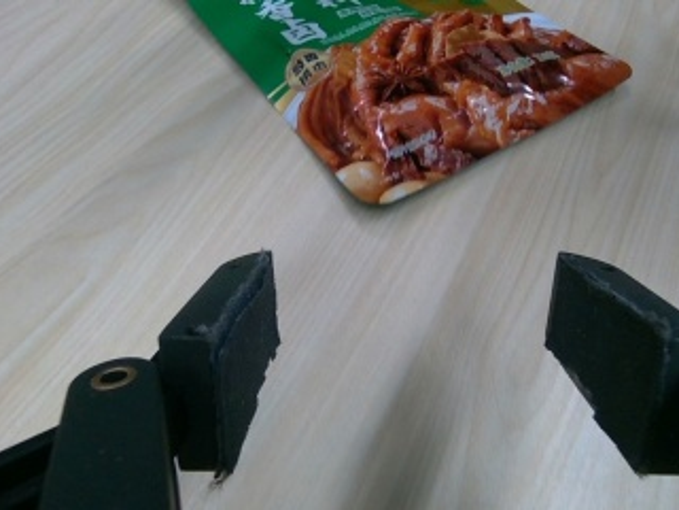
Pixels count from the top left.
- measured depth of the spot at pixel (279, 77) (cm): 23.1
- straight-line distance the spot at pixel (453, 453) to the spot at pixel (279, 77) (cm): 18.7
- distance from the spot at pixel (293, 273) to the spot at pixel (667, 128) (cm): 18.8
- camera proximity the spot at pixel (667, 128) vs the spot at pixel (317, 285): spot at pixel (317, 285)
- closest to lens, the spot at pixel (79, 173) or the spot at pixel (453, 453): spot at pixel (453, 453)
